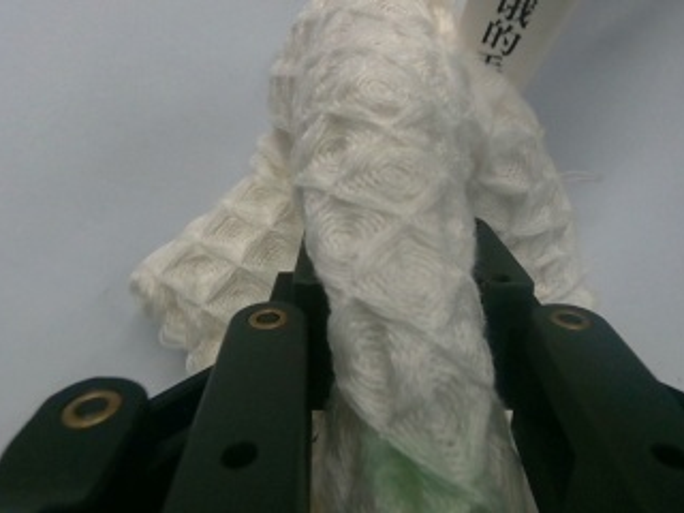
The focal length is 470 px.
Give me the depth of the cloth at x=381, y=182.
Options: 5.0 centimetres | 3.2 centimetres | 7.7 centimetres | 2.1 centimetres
7.7 centimetres
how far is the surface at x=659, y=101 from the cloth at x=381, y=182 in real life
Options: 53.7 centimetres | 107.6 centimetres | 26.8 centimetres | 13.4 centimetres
13.4 centimetres
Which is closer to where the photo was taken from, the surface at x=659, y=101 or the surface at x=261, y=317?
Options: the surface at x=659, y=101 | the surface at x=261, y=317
the surface at x=261, y=317
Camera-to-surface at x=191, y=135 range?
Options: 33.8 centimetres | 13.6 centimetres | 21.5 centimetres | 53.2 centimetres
13.6 centimetres
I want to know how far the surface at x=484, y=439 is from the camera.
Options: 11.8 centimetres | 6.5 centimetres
6.5 centimetres
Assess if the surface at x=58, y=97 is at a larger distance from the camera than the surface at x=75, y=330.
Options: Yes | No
Yes
